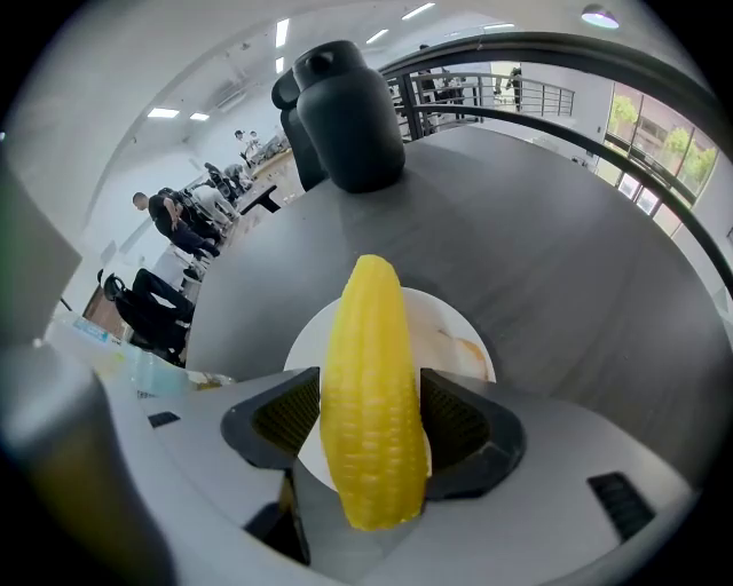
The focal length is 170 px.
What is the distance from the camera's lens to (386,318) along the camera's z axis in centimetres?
9.7

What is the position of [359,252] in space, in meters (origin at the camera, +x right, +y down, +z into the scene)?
(-0.009, -0.044, 0.195)

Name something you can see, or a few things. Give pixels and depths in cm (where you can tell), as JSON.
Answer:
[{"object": "yellow corn cob", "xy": [370, 389], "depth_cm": 7.8}, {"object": "white plate", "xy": [458, 333], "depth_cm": 11.4}, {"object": "dark jug", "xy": [343, 108]}]

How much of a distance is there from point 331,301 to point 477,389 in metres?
0.145

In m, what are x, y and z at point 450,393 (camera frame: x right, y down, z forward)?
(0.034, 0.042, 0.061)

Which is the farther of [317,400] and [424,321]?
[424,321]

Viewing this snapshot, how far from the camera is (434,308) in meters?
0.127

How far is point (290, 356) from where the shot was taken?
0.474ft

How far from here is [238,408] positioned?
0.042 meters

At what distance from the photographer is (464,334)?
0.112 meters

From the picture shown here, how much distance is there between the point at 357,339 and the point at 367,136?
0.261 meters

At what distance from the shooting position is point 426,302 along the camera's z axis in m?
0.131

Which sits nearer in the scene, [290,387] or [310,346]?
[290,387]

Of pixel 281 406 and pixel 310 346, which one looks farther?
pixel 310 346

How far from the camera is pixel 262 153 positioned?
1243mm

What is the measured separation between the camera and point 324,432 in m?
0.077

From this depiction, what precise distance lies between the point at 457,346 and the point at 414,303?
4.6 centimetres

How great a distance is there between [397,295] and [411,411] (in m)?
0.065
